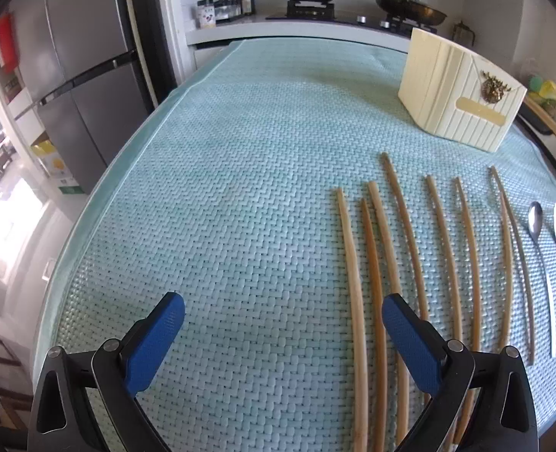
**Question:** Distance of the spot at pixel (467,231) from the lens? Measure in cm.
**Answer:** 15.4 cm

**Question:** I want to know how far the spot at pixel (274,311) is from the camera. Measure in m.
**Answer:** 0.132 m

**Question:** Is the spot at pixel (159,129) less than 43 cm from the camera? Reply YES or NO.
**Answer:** YES

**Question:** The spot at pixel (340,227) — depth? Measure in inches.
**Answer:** 6.5 in

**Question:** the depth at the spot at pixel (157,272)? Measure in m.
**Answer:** 0.147 m

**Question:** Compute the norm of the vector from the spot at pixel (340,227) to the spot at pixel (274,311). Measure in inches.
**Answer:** 3.0 in

